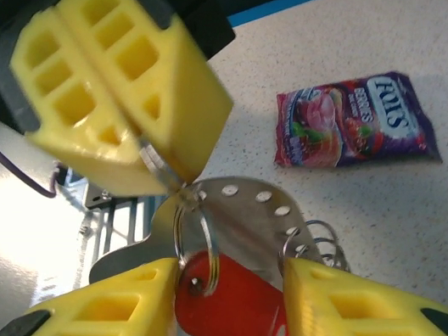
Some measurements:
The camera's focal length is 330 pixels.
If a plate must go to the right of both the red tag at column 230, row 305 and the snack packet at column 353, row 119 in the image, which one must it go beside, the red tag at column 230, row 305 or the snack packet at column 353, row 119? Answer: the snack packet
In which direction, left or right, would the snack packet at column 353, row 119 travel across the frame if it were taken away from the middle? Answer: right
